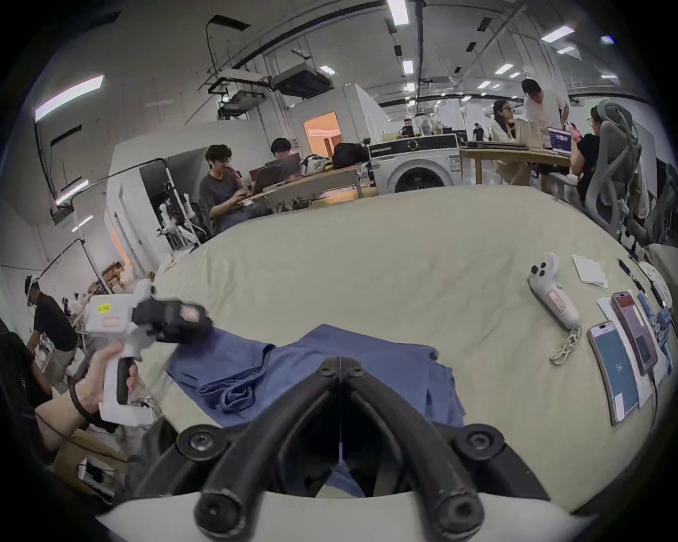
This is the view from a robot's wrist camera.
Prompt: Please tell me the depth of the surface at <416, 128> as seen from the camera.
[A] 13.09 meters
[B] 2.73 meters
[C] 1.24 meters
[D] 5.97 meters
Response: C

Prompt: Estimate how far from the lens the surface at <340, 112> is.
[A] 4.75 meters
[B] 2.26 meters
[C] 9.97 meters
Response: A

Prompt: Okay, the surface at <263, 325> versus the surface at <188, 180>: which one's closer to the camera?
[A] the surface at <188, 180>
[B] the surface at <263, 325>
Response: B

